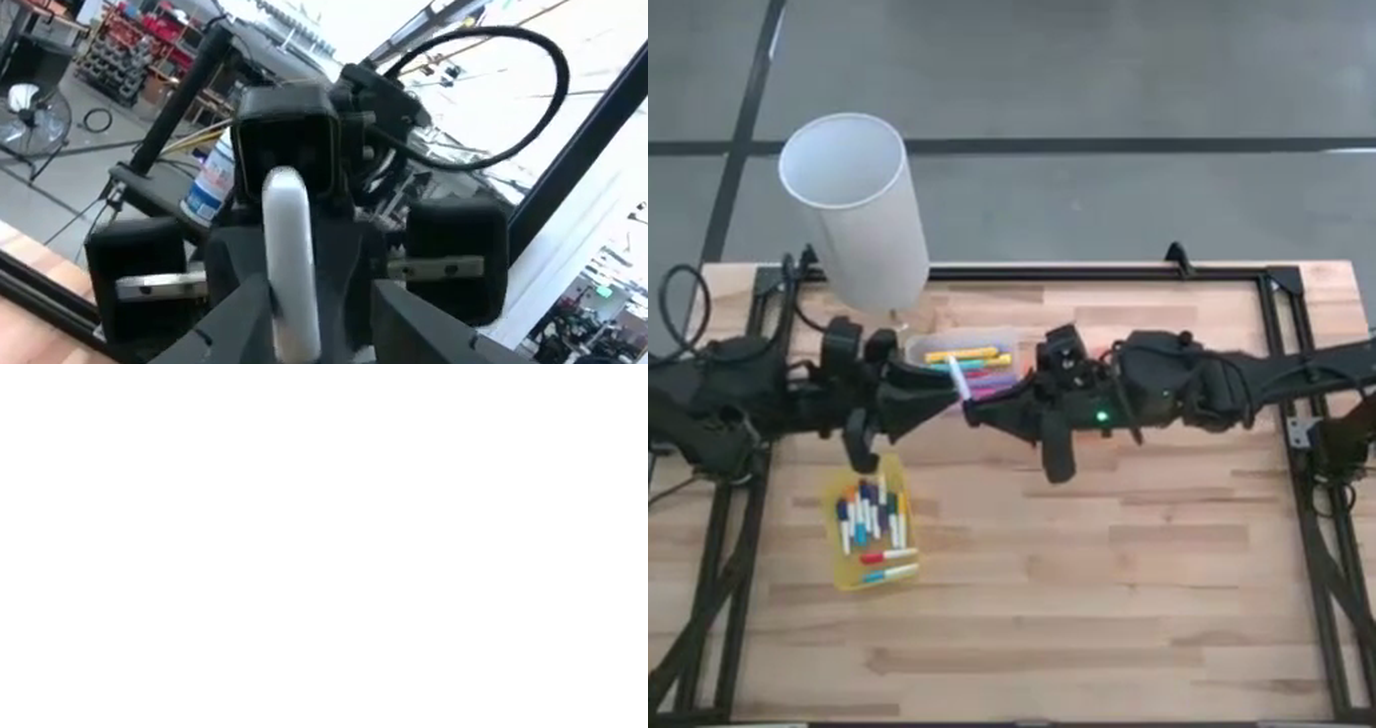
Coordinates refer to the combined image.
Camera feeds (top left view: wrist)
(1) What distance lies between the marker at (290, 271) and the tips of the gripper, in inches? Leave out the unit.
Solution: 0.4
